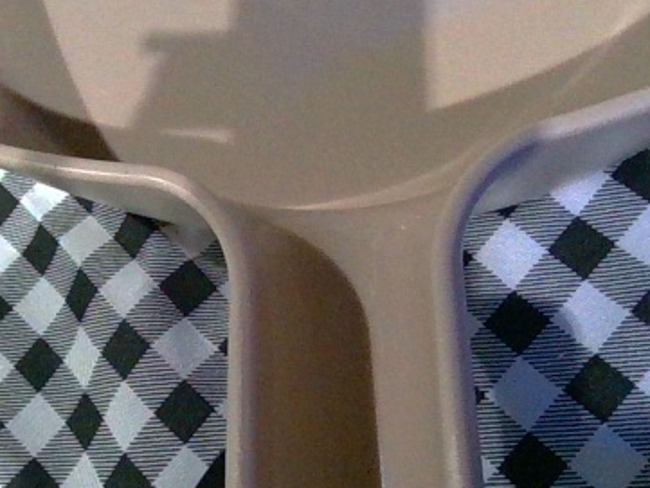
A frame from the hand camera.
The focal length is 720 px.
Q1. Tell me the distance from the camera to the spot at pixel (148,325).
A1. Approximately 0.161 m.

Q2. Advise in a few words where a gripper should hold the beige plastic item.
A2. By its narrow raised-edge section

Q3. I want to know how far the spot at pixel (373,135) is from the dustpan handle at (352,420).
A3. Somewhere around 0.083 m.

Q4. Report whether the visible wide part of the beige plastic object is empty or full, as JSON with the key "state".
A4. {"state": "empty"}

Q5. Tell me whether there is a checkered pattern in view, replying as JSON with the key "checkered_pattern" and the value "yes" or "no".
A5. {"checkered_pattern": "yes"}

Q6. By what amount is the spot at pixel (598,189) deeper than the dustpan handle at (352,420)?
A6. The spot at pixel (598,189) is farther by 0.069 m.

